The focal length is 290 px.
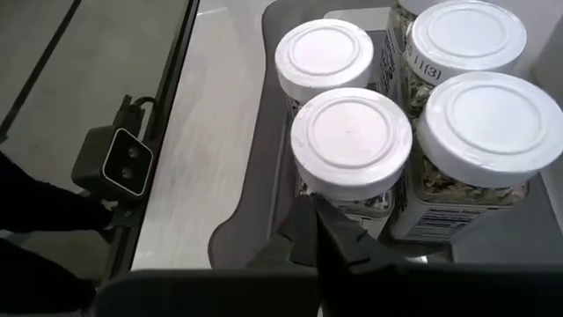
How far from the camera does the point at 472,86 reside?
108mm

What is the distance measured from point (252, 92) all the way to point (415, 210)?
0.20 m

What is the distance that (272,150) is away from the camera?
0.794 ft

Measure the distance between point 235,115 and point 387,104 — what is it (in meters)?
0.18

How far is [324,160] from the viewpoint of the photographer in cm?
10.4

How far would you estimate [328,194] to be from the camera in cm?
10.7

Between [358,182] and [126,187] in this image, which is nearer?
[358,182]

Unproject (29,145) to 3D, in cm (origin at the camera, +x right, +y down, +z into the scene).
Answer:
(-117.2, -6.7, 128.8)

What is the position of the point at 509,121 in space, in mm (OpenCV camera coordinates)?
(79, -14, 100)

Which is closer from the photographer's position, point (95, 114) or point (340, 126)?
point (340, 126)

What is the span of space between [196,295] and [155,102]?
11.61 inches

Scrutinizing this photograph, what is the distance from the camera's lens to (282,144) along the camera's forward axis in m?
0.24

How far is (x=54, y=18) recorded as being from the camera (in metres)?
1.80

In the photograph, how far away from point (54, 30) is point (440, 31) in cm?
230.6

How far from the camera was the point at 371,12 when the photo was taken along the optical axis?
0.668 feet

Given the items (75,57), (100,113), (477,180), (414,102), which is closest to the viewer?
(477,180)

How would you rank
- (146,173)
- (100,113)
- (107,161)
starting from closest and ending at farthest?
(107,161), (146,173), (100,113)

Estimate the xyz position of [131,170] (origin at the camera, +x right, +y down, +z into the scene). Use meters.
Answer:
(-0.119, 0.008, 0.218)

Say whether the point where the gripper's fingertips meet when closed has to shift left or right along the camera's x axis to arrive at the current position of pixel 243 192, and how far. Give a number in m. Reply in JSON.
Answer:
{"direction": "left", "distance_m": 0.044}

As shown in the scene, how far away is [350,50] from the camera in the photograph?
12.7cm

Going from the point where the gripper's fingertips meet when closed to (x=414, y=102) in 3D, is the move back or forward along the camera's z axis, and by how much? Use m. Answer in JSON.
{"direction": "forward", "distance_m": 0.022}

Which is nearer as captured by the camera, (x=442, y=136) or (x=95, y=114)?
(x=442, y=136)

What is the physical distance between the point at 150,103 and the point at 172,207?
4.83 inches

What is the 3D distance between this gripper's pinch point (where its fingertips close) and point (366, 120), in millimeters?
39

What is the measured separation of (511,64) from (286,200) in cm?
15.4

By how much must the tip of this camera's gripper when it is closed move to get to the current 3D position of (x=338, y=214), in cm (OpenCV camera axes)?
(0.6, -0.2, -2.1)

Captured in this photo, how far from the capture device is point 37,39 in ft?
5.61
